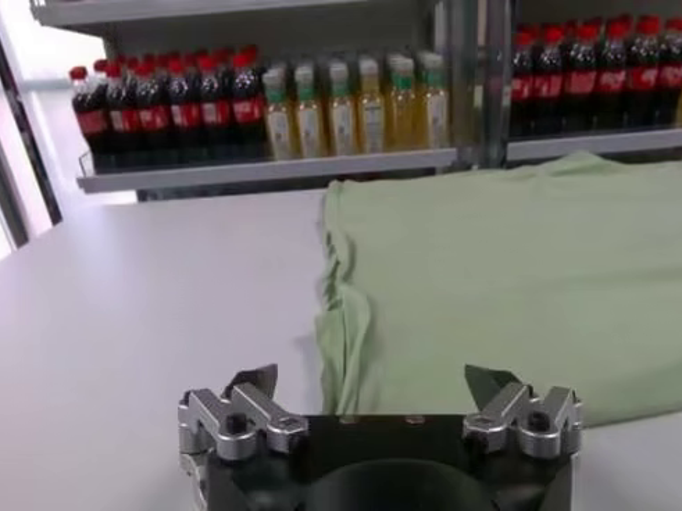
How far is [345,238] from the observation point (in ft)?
1.502

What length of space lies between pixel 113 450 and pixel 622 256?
0.412m

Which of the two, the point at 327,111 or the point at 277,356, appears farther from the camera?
the point at 327,111

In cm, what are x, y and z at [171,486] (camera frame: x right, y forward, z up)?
(-8.3, 22.1, -11.2)

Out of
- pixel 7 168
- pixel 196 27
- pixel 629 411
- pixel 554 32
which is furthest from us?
pixel 7 168

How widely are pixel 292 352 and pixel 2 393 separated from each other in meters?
0.186

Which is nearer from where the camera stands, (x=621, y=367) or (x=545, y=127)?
(x=621, y=367)

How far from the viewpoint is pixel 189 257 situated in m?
0.454

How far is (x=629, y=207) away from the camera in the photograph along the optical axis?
0.486 m

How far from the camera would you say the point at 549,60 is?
1.011 m

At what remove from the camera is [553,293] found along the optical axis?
1.146 ft

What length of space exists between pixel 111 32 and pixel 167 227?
3.384 ft

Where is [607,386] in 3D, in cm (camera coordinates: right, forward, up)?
(15.1, 25.5, -7.4)

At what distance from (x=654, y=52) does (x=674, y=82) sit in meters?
0.086

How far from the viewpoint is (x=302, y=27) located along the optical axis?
4.149ft

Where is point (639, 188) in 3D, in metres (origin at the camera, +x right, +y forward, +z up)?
(0.351, 0.533, 0.079)

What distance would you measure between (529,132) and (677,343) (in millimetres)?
891

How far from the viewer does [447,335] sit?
31.1 cm

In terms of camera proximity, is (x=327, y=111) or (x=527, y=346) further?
(x=327, y=111)

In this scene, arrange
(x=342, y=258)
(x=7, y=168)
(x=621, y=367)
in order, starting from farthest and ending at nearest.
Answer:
(x=7, y=168) → (x=342, y=258) → (x=621, y=367)

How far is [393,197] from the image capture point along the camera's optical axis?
1.837 feet

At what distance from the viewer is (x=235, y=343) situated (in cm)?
32.2

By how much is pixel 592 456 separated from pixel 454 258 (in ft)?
0.708
